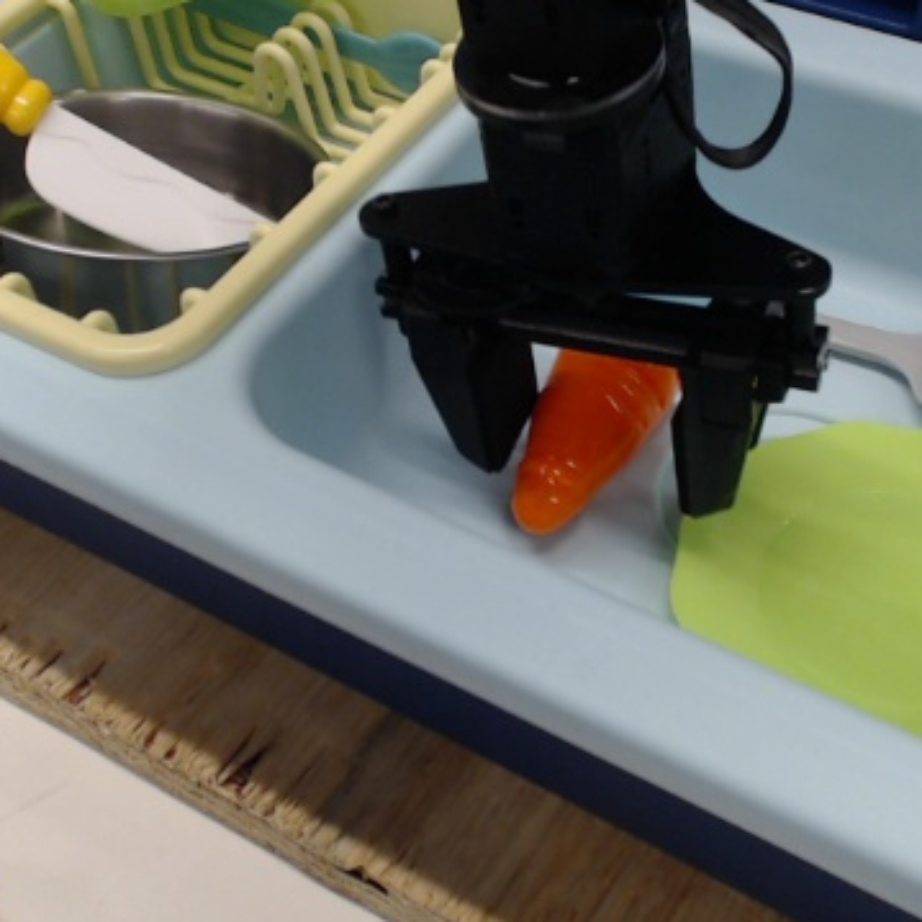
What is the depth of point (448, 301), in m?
0.337
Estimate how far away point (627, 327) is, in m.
0.328
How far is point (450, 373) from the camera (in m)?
0.346
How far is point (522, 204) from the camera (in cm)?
30.6
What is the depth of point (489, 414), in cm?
35.9
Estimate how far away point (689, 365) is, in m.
0.316
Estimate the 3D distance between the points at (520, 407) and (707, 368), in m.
0.074
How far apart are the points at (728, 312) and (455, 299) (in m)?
0.061
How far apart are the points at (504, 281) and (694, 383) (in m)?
0.052
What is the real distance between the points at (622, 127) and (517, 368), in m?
0.095
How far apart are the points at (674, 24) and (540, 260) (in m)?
0.053
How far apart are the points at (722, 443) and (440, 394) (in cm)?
6.6
